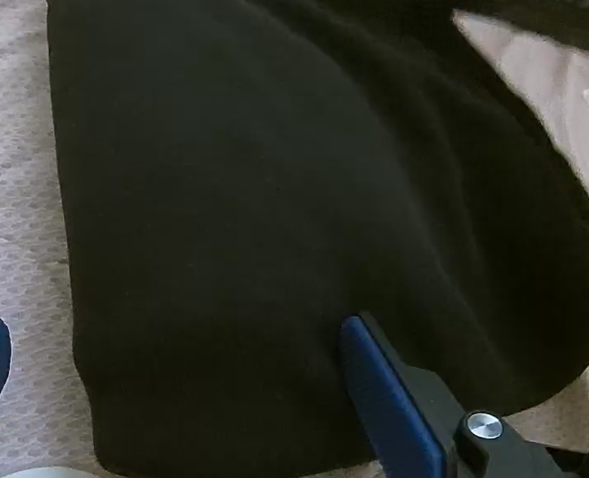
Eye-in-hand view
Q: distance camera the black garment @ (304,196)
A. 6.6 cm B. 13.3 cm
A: B.
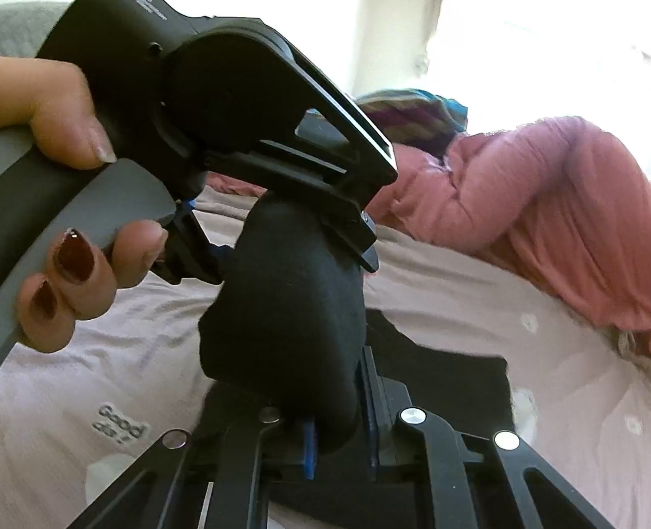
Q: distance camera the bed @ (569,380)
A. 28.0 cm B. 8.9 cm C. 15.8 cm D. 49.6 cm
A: A.
